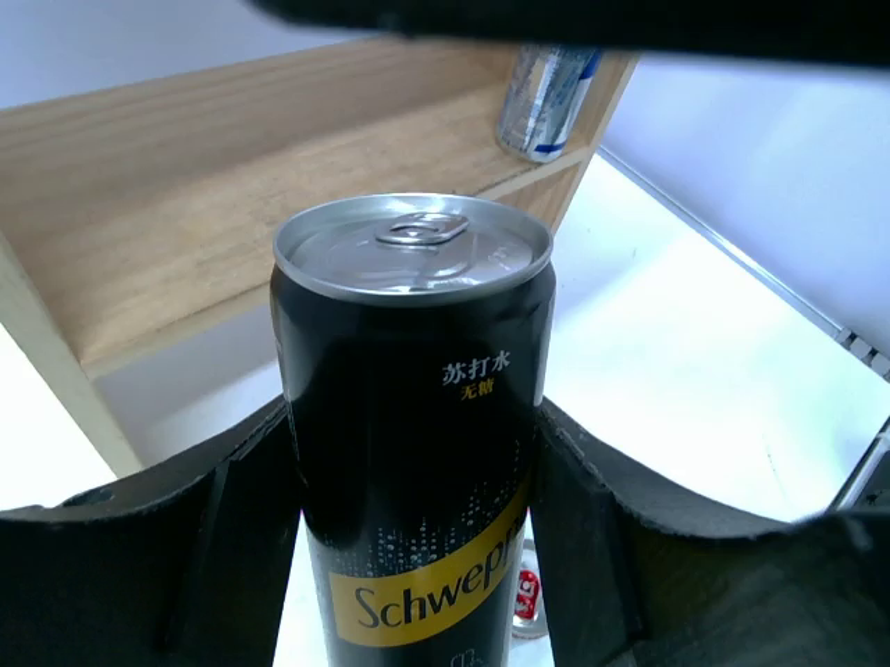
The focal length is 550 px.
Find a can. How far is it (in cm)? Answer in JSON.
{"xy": [412, 299], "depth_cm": 8.4}
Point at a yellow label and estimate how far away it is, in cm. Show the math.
Pixel: (397, 610)
Endpoints: (337, 624), (519, 540)
Apparent size = sqrt((519 - 337)**2 + (624 - 540)**2) = 200 px
True size ~ 4.8 cm
Distance = focal length * true size / apparent size = 550 * 4.8 / 200 = 13.2 cm
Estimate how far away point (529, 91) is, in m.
0.359
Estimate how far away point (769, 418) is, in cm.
58.0
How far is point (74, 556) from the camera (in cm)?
4.9
